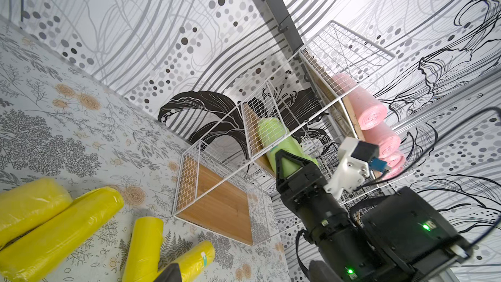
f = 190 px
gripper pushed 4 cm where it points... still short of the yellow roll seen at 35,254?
yep

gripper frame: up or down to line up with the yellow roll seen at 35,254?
It's down in the gripper's frame.

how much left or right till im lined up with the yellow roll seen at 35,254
I'd say 24.2 cm left.

